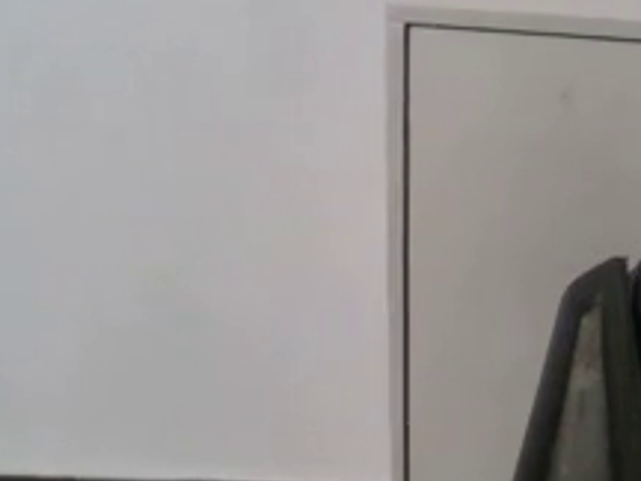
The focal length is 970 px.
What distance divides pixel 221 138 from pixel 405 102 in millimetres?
379

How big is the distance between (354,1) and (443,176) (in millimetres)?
291

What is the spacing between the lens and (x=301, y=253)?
2.963 ft

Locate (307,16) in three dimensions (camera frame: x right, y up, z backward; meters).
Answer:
(-0.005, 0.168, -0.777)

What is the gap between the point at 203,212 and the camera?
89.4cm

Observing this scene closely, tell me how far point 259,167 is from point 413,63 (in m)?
0.391

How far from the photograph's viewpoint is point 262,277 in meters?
0.925

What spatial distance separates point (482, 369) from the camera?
597mm

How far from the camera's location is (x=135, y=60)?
82.3 centimetres

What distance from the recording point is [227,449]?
106.4 cm

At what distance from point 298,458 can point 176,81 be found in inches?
17.17

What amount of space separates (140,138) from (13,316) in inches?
9.66

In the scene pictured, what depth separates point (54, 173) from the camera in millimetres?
894

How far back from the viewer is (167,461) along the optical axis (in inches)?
42.60

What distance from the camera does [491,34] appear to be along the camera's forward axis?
1.541 feet

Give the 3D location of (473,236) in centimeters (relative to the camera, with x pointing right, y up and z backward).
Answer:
(8.5, 0.3, -53.7)

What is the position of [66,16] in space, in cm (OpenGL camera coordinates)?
(-18.2, 16.5, -81.2)

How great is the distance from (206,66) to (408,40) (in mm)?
365
